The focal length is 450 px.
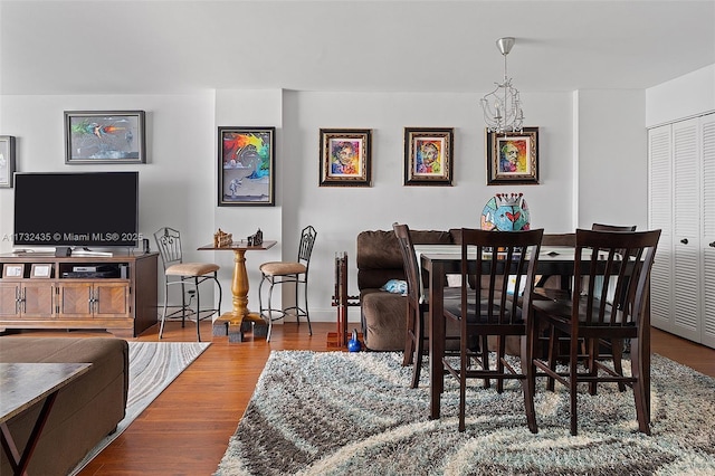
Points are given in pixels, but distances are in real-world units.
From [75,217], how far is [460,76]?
13.0ft

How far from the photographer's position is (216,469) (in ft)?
6.09

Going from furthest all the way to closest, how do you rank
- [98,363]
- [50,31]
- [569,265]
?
1. [50,31]
2. [569,265]
3. [98,363]

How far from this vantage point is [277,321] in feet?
15.3

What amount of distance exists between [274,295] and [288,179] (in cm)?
123

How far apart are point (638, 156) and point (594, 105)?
0.70 meters

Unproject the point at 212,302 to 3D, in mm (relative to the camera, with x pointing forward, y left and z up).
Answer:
(4824, 1562, -694)

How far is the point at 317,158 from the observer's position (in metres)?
4.74

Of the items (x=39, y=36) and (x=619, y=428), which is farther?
(x=39, y=36)

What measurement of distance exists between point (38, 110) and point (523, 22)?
4.85m

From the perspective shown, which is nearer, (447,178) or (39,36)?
(39,36)

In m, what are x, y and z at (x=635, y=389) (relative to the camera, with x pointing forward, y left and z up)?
(2.18, -1.35, -0.74)

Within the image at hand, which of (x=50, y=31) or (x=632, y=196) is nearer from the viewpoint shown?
(x=50, y=31)

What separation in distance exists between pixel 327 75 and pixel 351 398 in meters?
2.93

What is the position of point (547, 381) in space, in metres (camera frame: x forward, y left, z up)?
(2.72, -1.16, -0.87)

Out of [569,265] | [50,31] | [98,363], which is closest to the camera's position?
[98,363]

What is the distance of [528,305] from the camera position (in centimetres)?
222

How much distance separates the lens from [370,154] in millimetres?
4715

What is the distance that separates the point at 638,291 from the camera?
2.21 meters

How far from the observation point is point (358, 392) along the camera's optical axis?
8.71 ft

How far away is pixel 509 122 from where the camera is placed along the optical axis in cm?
469

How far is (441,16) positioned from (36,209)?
4.17 metres

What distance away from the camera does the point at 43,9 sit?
2.88 meters
